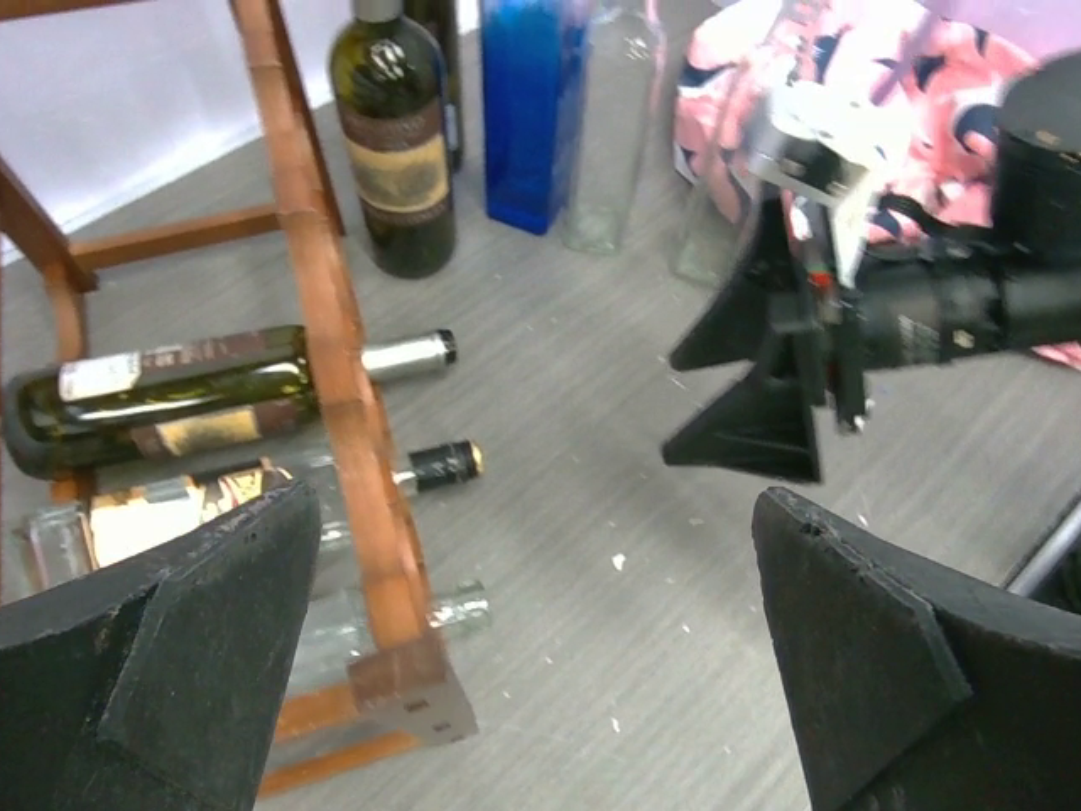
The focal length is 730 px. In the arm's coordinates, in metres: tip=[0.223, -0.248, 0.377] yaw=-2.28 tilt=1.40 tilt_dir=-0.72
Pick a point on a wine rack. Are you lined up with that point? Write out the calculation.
Wine rack: at (335, 323)
Spot straight below the gripper: (511, 721)
Gap right in the picture ≈ -0.079 m
Gap up in the picture ≈ 0.123 m
Picture right, in the arm's axes = (cos(yaw), sin(yaw)) = (cos(-2.28), sin(-2.28)) = (-0.651, -0.759)
Picture up, in the arm's axes = (-sin(yaw), cos(yaw)) = (0.759, -0.651)
Move = gap right × picture right + gap up × picture up = -0.079 × (-0.651, -0.759) + 0.123 × (0.759, -0.651) = (0.145, -0.020) m
Goal = tip + move = (0.223, -0.248) + (0.145, -0.020) = (0.368, -0.268) m
Length of the move = √(0.145² + (-0.020)²) = 0.146 m
Lined up (within 0.02 m)? 0.146 ≥ 0.02, so no
